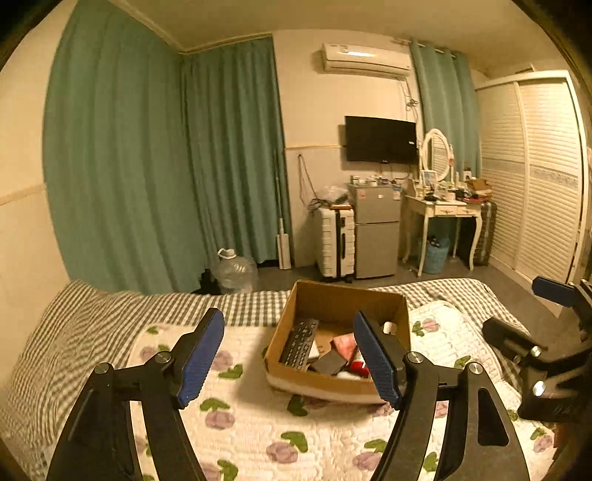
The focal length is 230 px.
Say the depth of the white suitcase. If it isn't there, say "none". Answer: 5.8 ft
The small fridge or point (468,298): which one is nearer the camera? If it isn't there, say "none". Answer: point (468,298)
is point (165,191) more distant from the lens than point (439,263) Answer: no
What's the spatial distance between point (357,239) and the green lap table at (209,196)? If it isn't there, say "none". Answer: none
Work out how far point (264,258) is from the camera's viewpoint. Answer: 7.7 ft
